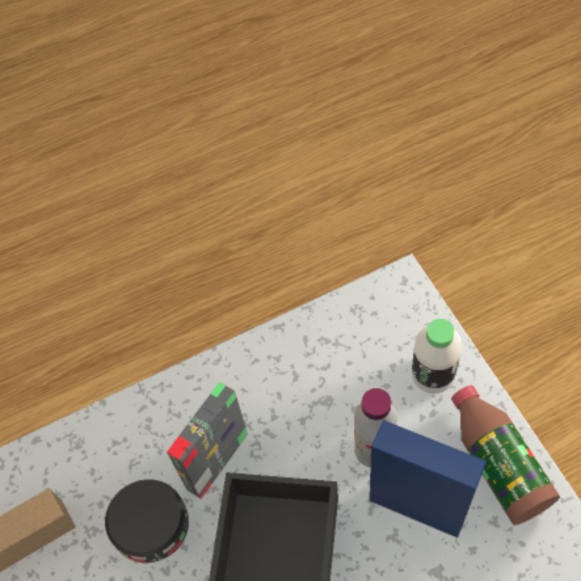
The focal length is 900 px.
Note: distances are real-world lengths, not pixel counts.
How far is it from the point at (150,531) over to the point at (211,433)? 12.8 cm
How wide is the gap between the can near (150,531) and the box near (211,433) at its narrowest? 1.1 cm
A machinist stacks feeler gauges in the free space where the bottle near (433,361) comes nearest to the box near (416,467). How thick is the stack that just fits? 11.8 cm
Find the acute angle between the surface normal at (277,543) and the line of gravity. 0 degrees
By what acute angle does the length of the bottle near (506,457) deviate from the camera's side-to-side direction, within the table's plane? 64 degrees
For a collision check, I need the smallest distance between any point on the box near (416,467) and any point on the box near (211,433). 15.9 cm
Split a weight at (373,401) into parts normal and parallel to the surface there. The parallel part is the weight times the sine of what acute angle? 0 degrees
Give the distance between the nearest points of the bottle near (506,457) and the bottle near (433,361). 2.1 cm
